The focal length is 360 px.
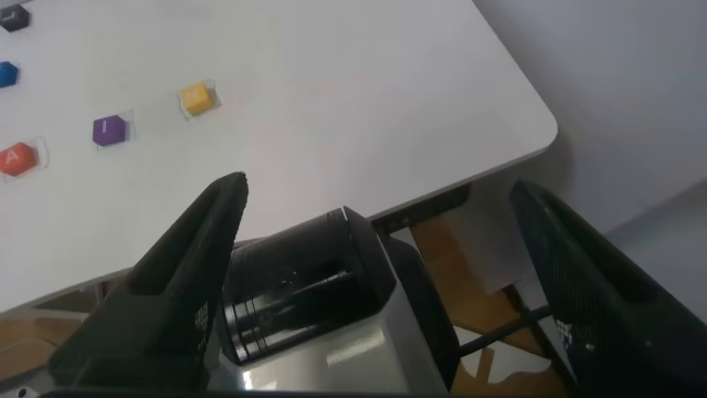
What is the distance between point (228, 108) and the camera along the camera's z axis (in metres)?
0.426

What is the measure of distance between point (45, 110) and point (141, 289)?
538 mm

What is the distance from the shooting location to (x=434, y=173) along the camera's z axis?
36.6 centimetres

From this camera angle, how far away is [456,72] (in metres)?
0.405

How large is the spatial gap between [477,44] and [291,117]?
232mm

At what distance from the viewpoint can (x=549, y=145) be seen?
364mm

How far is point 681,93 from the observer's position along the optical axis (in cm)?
28.6

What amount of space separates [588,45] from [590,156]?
0.382 ft

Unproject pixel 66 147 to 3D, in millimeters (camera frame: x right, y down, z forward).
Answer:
(-349, -68, 436)

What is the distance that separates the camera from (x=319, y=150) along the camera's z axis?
39.2 centimetres

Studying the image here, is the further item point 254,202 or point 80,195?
point 80,195

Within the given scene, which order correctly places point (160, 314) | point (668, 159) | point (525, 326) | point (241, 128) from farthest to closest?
point (525, 326) → point (241, 128) → point (668, 159) → point (160, 314)

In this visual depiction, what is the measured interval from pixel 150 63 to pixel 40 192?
0.675ft

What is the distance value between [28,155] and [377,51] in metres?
0.438

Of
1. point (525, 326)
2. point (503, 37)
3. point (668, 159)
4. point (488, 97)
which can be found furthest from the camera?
point (525, 326)

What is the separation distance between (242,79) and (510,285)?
799 mm

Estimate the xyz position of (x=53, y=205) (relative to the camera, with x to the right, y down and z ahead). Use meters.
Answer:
(-0.343, 0.002, 0.410)

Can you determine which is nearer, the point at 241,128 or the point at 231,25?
the point at 241,128

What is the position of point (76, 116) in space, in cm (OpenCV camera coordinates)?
(-34.9, -11.0, 45.2)

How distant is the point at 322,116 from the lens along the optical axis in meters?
0.406

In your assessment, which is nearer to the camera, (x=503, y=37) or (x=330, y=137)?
(x=330, y=137)

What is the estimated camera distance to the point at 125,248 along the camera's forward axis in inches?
14.93

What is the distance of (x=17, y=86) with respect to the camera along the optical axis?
48.2 centimetres
